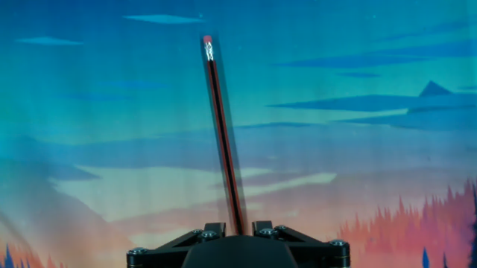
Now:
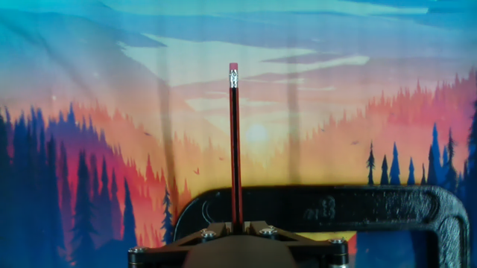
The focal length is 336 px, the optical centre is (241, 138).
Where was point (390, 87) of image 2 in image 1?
[367, 207]
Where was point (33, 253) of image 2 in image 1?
out of view
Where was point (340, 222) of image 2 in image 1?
out of view
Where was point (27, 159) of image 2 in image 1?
out of view
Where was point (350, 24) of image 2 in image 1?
[312, 136]
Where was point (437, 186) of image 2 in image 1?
out of view
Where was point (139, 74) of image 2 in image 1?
[73, 209]
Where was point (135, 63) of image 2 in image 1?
[68, 198]
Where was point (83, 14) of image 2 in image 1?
[10, 149]
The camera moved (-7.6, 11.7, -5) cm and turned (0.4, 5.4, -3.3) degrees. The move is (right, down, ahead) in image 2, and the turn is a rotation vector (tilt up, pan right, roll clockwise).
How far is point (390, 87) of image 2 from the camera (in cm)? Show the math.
In image 1: (367, 207)
Lens distortion: small
Without the rotation = (367, 207) rotated by (-0.4, -5.4, 3.3) degrees = (328, 213)
Disparity in y = 213 − 87 = 126 px
Pixels from centre = 213 − 138 = 75 px
Depth = (focal length × move down − pixels from centre × move ahead) / disparity = (336 × 11.7 − 75 × (-5)) / 126 = (3931.2 − (-375)) / 126 = 4306.2 / 126 = 34.2 cm
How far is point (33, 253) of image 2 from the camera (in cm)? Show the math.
In image 1: out of view, so can't triangulate
Estimated depth ≈ 33.0 cm
